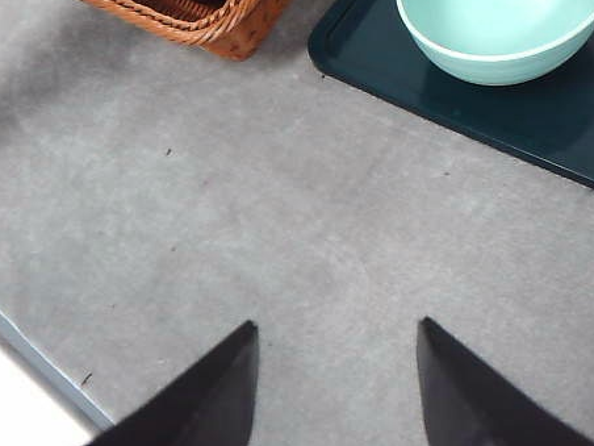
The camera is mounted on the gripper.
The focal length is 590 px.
Query: Could you estimate how far point <381, 165> is from the camera in meters? Digits only.
Result: 0.366
Query: Could you estimate how far point <396, 161> is from the camera in meters? Digits only.
Result: 0.364
Query: Could you estimate how far point <404, 91> is from the camera in meters? Digits only.
Result: 0.378
Query: Could you estimate how far point <263, 415> is from the camera in meters? Digits only.
Result: 0.327
Query: Could you estimate how far point <203, 144> is from the camera in meters? Digits only.
Result: 0.419
Query: Could you estimate how far point <312, 274> is from the camera in meters? Digits only.
Result: 0.351
Query: How far apart, point to point, are point <436, 75> and point <312, 274> in meters? Digits only.
Result: 0.153
